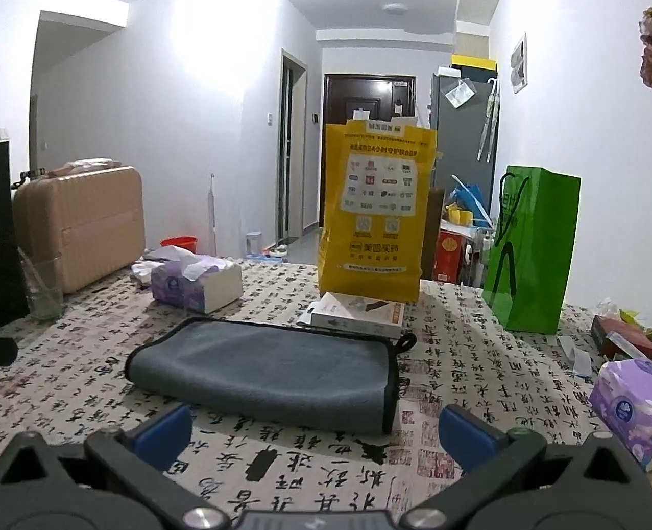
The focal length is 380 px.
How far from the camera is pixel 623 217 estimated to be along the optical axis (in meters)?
0.79

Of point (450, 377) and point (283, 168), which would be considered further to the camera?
point (283, 168)

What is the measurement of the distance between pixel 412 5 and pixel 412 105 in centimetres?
141.2

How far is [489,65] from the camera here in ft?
8.77

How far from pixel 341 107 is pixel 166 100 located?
7.972ft

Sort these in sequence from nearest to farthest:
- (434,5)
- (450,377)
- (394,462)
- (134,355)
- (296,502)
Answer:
(296,502) → (394,462) → (134,355) → (450,377) → (434,5)

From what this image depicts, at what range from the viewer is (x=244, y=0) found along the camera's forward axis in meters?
2.52

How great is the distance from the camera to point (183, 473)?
26.0 cm

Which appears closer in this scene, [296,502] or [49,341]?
[296,502]

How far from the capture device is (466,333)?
0.54m

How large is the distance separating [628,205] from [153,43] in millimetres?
3532

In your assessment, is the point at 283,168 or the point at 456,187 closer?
the point at 456,187

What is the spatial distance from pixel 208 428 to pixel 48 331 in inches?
14.50

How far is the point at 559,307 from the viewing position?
532 millimetres

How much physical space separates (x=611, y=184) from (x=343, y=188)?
862 millimetres

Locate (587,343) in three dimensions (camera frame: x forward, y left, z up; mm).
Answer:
(515, -438, -115)

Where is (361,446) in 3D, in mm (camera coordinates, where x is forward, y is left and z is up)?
(308, -32, -160)

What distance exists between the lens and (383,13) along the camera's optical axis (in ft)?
11.26

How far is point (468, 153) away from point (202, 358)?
2.93m

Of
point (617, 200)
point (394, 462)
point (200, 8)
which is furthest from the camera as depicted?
point (200, 8)

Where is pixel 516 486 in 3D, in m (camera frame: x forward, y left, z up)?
(0.063, -0.042, -0.045)

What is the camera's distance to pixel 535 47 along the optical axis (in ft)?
5.09

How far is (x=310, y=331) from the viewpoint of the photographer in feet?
1.64
